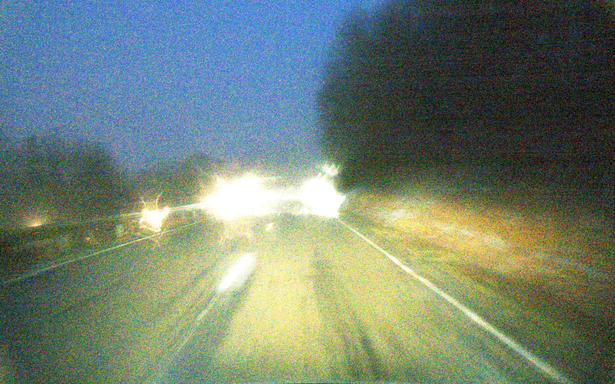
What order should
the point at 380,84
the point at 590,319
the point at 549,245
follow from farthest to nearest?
the point at 380,84 → the point at 549,245 → the point at 590,319

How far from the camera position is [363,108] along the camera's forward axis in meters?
39.8

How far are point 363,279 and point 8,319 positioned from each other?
17.9ft

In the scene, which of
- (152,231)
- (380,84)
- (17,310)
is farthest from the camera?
(380,84)

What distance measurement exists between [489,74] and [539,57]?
2.97 m

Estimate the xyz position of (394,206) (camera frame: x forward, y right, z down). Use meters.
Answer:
(24.84, 3.96, 0.83)

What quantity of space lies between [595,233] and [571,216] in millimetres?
1249

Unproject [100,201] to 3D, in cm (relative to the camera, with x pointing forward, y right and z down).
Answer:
(7670, -3140, 174)

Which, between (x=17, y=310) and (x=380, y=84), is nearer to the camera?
(x=17, y=310)

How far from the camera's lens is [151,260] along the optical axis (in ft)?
37.0

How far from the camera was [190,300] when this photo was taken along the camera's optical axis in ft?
23.7

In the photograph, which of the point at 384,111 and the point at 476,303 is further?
the point at 384,111

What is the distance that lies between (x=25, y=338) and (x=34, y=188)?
63.5 metres

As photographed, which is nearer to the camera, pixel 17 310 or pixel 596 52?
pixel 17 310

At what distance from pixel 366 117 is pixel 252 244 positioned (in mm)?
25834

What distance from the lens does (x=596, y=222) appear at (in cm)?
908

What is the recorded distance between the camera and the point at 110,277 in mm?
9010

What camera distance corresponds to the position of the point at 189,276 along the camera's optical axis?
9351 millimetres

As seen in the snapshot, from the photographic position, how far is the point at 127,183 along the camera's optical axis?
78.3m

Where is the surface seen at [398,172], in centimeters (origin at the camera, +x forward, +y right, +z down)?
(3469, 579, -105)

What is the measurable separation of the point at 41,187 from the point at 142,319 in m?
62.4

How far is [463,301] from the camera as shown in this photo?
742 centimetres

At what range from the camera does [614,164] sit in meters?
10.7
